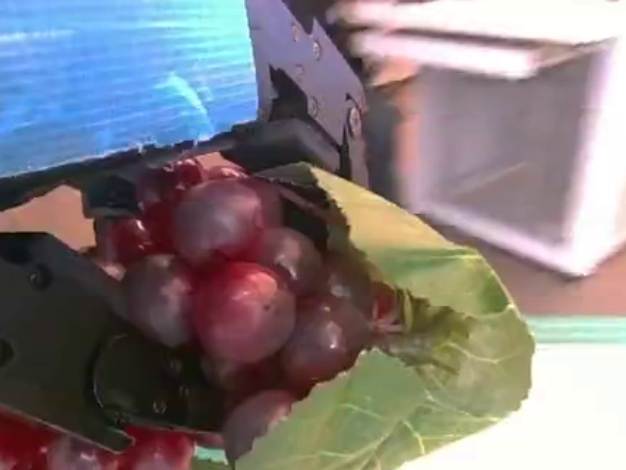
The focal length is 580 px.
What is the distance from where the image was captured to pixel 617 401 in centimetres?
27.1

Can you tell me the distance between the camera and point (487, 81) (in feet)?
6.45

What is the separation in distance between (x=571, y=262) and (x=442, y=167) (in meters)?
0.59

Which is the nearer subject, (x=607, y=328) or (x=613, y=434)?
(x=613, y=434)

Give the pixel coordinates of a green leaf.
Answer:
[414,365]

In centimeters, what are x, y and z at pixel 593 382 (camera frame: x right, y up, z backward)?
(12.9, -6.9, -27.4)

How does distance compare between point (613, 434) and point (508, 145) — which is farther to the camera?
point (508, 145)

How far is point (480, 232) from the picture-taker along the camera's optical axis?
2079mm

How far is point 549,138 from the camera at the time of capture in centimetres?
184.5

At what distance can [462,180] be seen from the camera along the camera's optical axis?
219.3 centimetres

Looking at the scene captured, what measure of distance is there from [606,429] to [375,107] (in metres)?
1.40

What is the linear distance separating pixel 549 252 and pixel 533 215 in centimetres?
13.1

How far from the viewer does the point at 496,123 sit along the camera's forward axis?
6.587 feet

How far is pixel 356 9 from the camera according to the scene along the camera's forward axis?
5.567ft

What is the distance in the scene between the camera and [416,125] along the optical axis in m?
2.16

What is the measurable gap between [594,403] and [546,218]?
5.800 ft

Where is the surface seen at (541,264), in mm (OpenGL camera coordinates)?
(758, -98, -1970)

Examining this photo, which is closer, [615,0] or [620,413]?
[620,413]
